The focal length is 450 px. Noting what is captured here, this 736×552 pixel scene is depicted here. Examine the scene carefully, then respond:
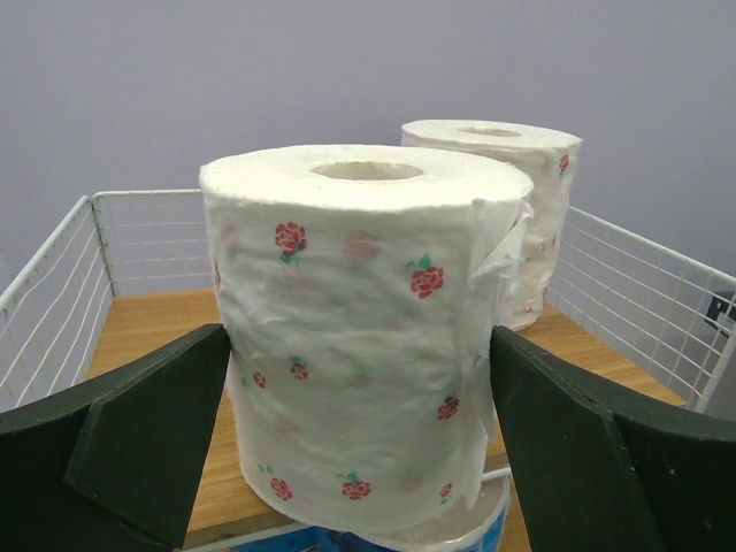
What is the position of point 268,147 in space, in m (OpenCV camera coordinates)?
(-0.124, -0.162, 0.543)

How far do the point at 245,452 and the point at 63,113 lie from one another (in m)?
0.534

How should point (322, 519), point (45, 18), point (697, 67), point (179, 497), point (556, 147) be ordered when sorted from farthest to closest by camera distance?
point (697, 67) → point (45, 18) → point (556, 147) → point (322, 519) → point (179, 497)

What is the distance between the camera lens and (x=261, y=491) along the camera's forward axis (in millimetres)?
152

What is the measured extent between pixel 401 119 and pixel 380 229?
481 millimetres

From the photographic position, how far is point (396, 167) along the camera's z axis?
15.1 centimetres

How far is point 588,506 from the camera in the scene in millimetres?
78

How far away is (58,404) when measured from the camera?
0.083 m

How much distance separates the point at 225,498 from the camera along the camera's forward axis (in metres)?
0.167

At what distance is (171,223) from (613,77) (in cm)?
56.7

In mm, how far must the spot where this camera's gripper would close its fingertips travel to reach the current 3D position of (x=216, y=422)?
94

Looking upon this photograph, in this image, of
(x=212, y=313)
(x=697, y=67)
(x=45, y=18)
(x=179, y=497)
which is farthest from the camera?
(x=697, y=67)

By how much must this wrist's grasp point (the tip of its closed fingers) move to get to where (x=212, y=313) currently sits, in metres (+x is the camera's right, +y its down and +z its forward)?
(-0.095, 0.002, 0.138)

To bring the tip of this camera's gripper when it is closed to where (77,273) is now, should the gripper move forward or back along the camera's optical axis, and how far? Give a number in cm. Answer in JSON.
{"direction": "forward", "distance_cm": 9.3}

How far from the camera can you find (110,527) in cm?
8.3

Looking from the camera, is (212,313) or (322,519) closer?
(322,519)

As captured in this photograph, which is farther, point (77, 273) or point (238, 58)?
point (238, 58)

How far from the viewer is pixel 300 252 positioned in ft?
0.345

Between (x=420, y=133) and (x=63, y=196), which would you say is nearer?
(x=420, y=133)

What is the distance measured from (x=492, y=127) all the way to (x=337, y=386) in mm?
234

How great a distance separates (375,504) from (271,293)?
0.242 feet

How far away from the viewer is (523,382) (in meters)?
0.110

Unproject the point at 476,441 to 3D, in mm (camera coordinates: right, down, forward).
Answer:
(34, 51, 144)

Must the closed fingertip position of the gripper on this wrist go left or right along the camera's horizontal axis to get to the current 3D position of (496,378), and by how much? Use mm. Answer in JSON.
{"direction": "right", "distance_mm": 44}

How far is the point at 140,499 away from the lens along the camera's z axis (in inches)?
3.68

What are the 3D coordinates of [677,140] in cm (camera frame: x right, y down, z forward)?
(39.6, -18.1, 57.4)

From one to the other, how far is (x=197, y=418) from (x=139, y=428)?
31 mm
